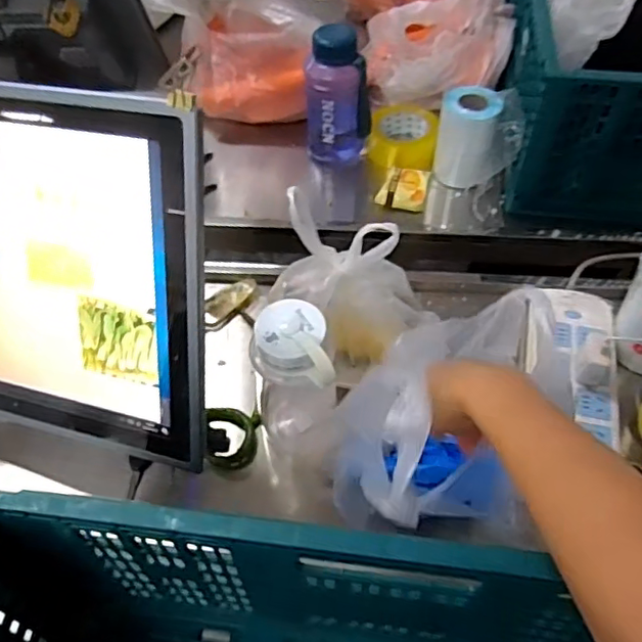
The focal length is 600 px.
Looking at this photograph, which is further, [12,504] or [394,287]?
[394,287]

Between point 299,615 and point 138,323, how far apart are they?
307 millimetres

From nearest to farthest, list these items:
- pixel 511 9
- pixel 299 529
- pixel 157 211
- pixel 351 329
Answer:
pixel 299 529, pixel 157 211, pixel 351 329, pixel 511 9

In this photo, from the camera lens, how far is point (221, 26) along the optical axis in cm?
100.2

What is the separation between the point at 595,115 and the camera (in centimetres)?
73.9

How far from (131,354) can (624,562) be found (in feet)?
1.311

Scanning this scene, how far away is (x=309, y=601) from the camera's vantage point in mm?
568

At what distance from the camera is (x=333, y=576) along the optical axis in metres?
0.430

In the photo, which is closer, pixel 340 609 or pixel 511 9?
pixel 340 609

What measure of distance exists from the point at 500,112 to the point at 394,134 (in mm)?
223

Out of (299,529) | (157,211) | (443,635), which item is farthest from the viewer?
(443,635)

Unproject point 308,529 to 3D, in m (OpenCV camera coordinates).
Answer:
(-0.009, 0.132, 0.390)

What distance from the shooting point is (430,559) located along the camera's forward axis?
38.3 centimetres

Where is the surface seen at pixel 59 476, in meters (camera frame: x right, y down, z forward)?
(-0.318, 0.188, 0.726)

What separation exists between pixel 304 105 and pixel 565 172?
1.310 feet

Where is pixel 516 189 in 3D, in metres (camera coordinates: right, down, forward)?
(0.271, -0.184, 0.830)

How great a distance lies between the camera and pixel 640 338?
2.241ft

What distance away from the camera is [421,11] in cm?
100.1

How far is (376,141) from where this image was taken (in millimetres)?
944

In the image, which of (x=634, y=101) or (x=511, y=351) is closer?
(x=511, y=351)

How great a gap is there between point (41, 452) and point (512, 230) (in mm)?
716

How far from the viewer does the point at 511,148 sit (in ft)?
2.824

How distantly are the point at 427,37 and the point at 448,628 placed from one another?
88.7 centimetres
